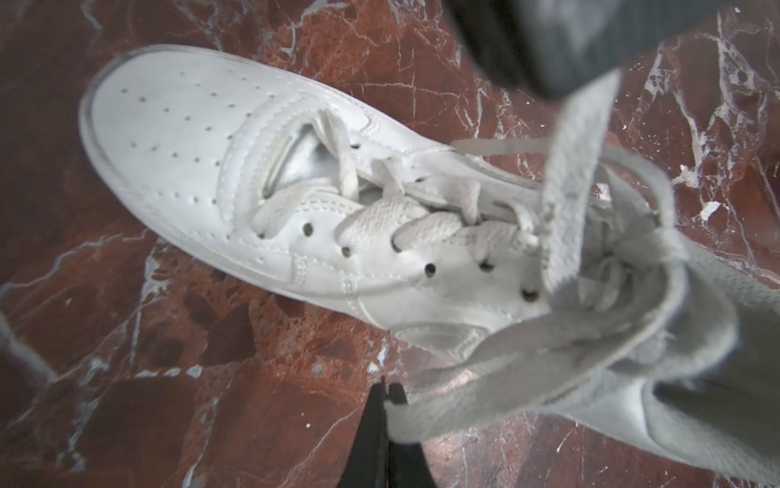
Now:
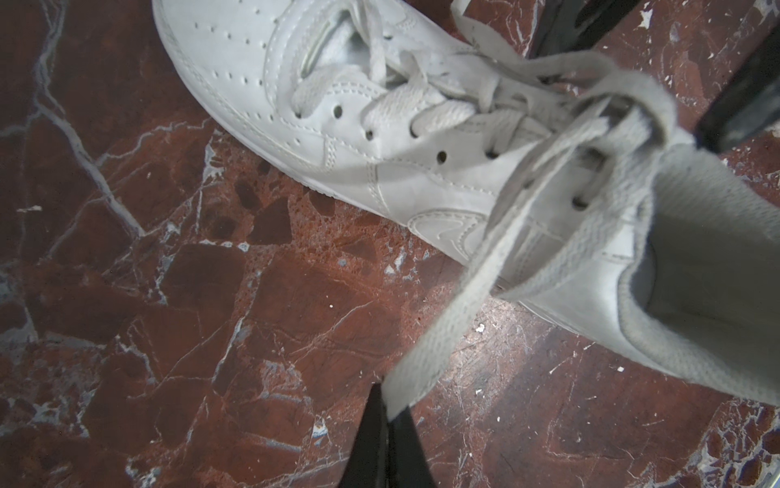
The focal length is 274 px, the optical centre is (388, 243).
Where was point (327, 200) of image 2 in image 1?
[296, 302]
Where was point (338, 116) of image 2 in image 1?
[308, 234]
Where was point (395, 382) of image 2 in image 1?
moved
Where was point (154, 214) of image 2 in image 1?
[73, 349]
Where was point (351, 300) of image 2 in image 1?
[332, 412]
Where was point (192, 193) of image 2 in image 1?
[127, 316]
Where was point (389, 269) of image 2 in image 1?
[372, 366]
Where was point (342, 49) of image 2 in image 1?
[307, 161]
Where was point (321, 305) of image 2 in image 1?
[295, 427]
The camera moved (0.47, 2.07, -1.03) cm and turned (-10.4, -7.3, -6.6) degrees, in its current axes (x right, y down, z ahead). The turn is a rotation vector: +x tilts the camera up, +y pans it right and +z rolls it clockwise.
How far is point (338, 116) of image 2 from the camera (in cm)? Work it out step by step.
In image 1: (308, 234)
Lens distortion: small, but non-square pixels can throw off triangulation
Estimated depth ~ 10.3 cm
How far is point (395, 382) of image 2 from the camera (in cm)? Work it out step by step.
In image 1: it moved, so can't triangulate
Estimated depth ~ 8.6 cm
